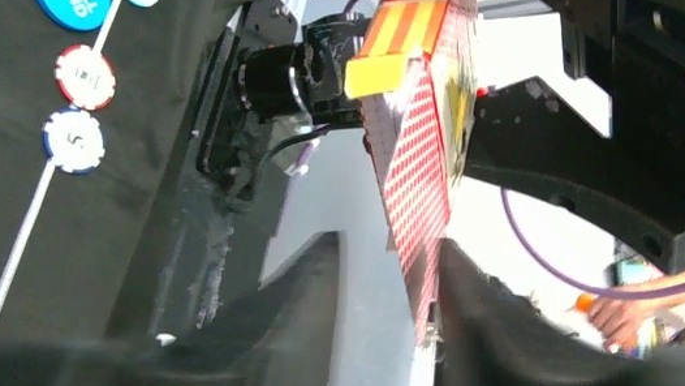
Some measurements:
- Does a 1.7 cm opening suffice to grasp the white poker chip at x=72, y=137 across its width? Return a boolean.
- false
